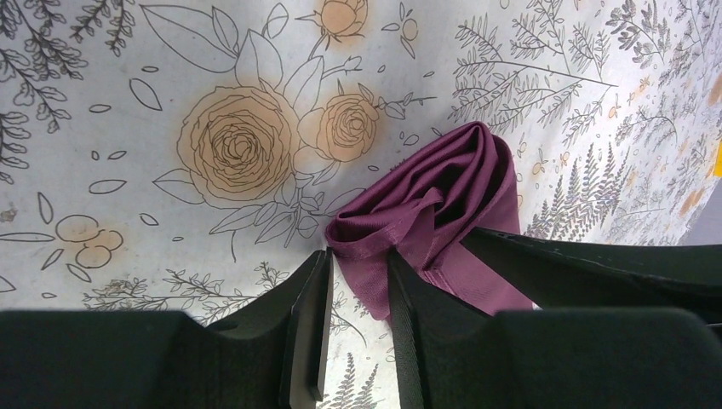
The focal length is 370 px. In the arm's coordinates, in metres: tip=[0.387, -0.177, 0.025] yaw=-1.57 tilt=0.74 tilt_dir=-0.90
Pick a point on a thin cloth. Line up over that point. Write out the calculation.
Thin cloth: at (444, 195)
Going straight down, the gripper lands at: (357, 254)
Gap right in the picture ≈ 0.042 m
Gap up in the picture ≈ 0.018 m
Picture right, in the arm's axes = (cos(yaw), sin(yaw)) = (cos(-1.57), sin(-1.57)) = (0.001, -1.000)
Picture up, in the arm's axes = (-sin(yaw), cos(yaw)) = (1.000, 0.001)
Move = gap right × picture right + gap up × picture up = 0.042 × (0.001, -1.000) + 0.018 × (1.000, 0.001) = (0.018, -0.042) m
Goal = tip + move = (0.387, -0.177) + (0.018, -0.042) = (0.405, -0.219) m
Length of the move = √(0.018² + (-0.042)²) = 0.046 m
Lined up to begin with (within 0.02 m)? 0.046 ≥ 0.02, so no
